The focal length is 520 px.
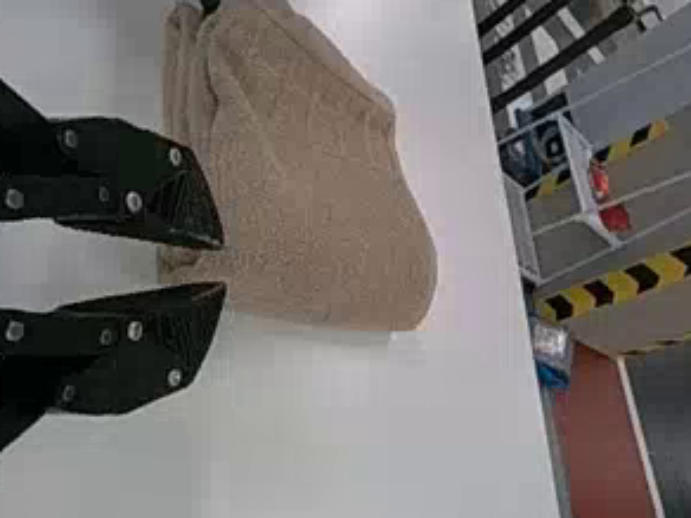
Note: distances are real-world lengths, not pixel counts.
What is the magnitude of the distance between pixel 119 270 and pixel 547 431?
2121mm

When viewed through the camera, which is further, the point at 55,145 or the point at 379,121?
the point at 379,121

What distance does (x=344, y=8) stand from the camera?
1.726 ft

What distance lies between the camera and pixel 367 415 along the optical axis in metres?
0.328

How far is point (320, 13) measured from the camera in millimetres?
492

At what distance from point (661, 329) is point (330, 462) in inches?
100.96

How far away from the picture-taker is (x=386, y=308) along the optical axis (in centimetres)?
33.8

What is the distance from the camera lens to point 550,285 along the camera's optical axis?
2242 millimetres

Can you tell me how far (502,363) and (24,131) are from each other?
0.399 m

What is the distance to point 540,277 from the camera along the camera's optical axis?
227.1 centimetres

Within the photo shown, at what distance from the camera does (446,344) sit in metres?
0.408

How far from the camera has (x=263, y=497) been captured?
0.864 feet

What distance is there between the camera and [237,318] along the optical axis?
29.6 cm

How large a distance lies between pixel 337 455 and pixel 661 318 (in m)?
2.412

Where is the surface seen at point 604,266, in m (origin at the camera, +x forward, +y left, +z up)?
(2.066, -1.095, -0.030)

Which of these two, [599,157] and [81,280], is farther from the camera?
[599,157]

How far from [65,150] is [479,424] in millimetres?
347

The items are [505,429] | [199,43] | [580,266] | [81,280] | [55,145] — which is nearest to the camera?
[55,145]

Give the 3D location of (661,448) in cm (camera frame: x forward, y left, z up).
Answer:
(276.0, -181.7, -109.3)

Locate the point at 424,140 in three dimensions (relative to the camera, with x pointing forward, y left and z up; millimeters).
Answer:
(518, -82, 120)

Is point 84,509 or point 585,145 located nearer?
point 84,509

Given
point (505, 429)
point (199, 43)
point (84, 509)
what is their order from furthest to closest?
point (505, 429)
point (199, 43)
point (84, 509)

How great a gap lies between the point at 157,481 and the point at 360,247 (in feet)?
0.556
